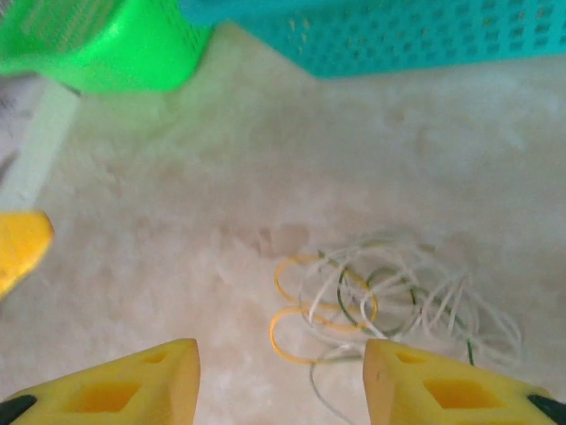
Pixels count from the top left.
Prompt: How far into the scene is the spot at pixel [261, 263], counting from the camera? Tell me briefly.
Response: Maybe 24.9 cm.

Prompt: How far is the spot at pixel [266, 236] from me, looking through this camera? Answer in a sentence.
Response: The camera is 25.4 cm from the spot at pixel [266, 236].

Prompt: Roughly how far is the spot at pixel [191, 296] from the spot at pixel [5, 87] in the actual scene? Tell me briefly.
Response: 46.4 cm

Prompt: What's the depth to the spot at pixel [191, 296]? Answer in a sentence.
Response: The camera is 26.8 cm from the spot at pixel [191, 296].

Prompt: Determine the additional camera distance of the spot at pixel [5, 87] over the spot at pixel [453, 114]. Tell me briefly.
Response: Roughly 28.9 cm farther from the camera.

